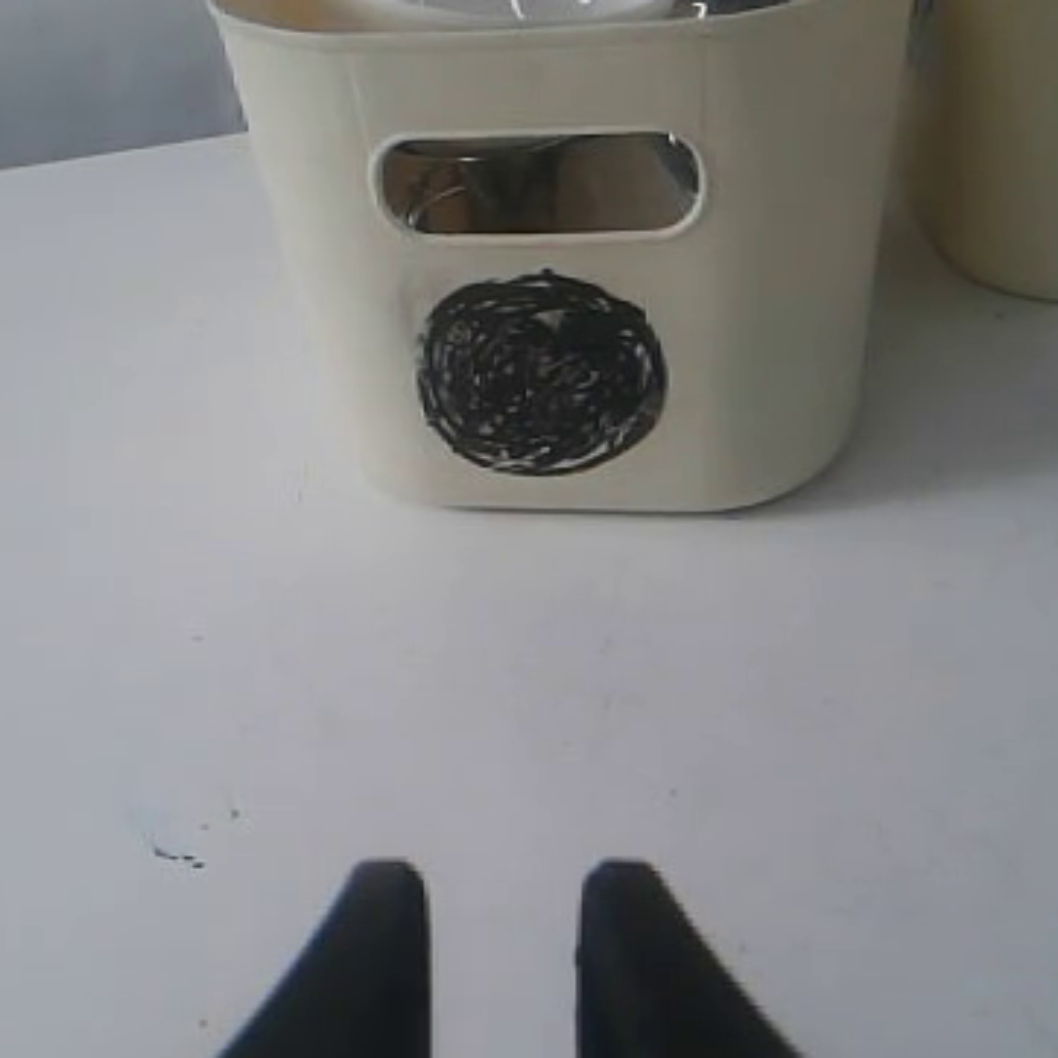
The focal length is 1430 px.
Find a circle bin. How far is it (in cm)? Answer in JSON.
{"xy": [752, 293], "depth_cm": 37.3}
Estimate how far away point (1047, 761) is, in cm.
34.8
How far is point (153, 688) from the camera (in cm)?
40.3
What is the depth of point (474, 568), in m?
0.431
